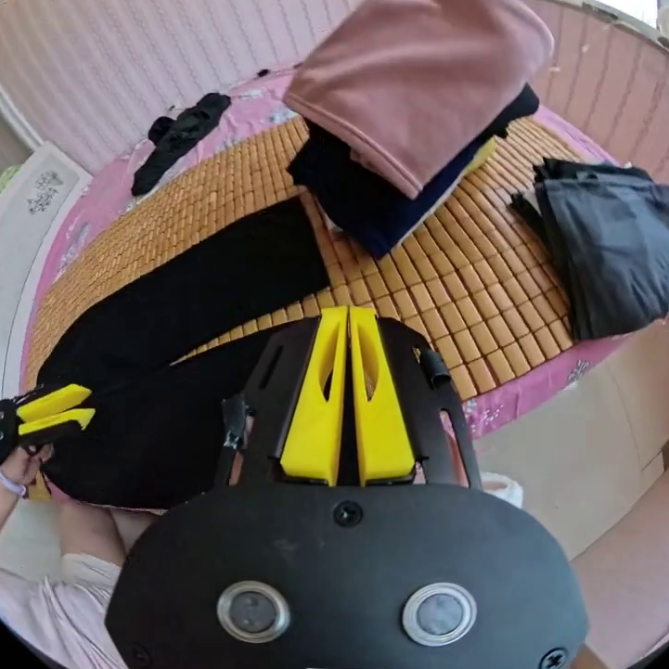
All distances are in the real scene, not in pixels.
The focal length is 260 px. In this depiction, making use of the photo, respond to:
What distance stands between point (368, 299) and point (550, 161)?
1.392ft

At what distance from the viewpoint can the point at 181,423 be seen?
392 mm

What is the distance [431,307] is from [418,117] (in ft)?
0.831

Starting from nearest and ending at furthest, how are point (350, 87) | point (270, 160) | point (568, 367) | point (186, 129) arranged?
point (350, 87) → point (568, 367) → point (270, 160) → point (186, 129)

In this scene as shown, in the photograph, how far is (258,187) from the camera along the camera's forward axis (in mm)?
567

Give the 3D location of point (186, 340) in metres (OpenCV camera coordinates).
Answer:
(-0.282, 0.015, 0.452)

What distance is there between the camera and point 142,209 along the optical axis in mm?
748

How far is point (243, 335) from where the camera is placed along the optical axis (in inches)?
16.62

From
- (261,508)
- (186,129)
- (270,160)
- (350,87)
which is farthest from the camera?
(186,129)

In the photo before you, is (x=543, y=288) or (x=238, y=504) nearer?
(x=238, y=504)

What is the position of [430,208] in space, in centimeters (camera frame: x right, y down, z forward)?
(14.2, -18.6, 34.1)

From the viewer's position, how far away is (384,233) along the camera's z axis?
0.351 metres

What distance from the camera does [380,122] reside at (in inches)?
9.23

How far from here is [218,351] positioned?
417 mm

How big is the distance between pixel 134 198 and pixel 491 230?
4.223 ft

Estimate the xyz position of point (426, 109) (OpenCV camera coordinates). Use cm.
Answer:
(10.5, -26.1, 21.9)

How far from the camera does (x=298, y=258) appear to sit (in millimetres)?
445

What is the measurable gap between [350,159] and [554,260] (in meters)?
0.367

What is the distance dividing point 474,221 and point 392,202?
0.170m

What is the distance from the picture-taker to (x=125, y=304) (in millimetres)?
554

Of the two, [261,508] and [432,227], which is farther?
[432,227]

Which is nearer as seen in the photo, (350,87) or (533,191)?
(350,87)

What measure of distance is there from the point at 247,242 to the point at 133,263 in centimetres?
44.5
